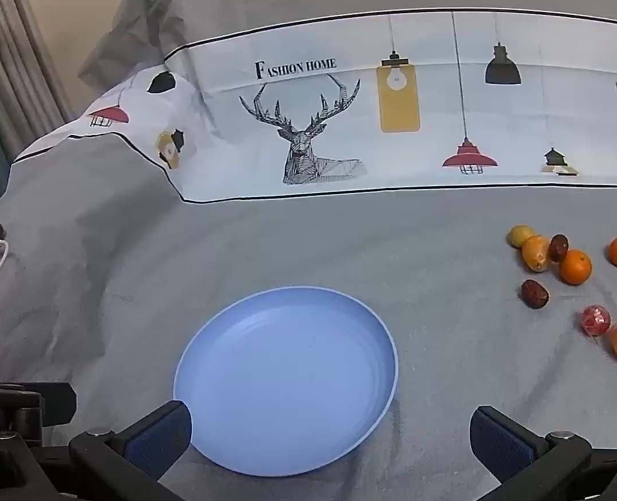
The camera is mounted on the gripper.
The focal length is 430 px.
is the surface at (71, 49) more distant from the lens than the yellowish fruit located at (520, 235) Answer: Yes
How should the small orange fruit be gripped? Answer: Gently, around its sides, without squeezing.
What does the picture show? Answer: Black gripper fingers frame a cloth-covered surface with an empty round plate, some small fruit-like items to the right, and a printed deer and lamps behind.
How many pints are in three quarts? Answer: There are six pints in three quarts.
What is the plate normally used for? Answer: It is normally used for holding or serving food.
